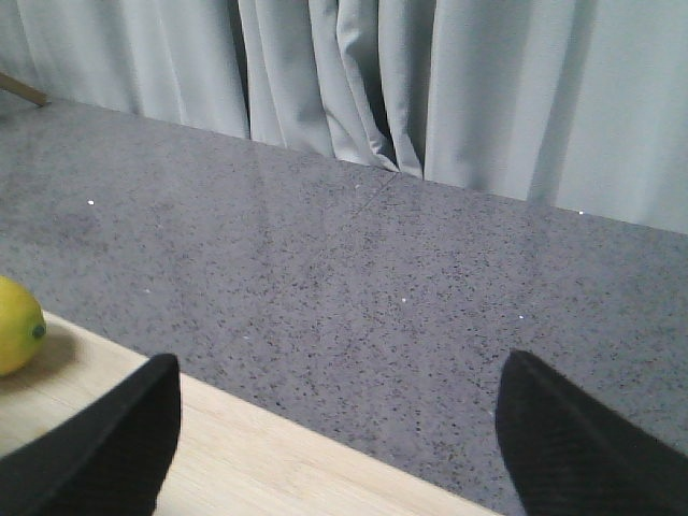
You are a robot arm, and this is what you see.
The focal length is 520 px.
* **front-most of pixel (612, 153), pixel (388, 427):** pixel (388, 427)
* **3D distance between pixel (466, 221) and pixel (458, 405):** 20.8 centimetres
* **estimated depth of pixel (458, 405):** 31.6 centimetres
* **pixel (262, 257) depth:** 44.6 centimetres
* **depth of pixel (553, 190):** 51.8 centimetres
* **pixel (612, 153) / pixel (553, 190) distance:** 6.6 centimetres
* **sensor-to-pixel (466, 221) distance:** 48.2 centimetres
